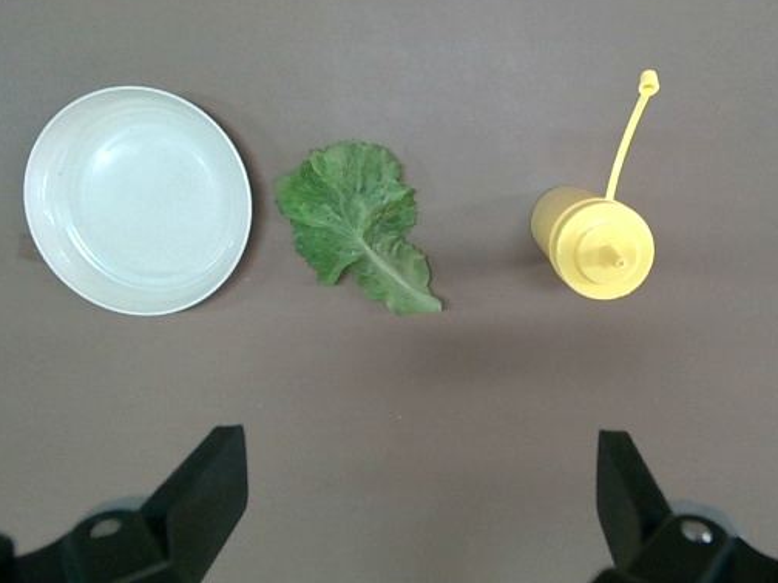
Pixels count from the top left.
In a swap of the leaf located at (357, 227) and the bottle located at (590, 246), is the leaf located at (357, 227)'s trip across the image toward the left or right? right
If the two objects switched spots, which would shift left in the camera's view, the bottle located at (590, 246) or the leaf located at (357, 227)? the bottle
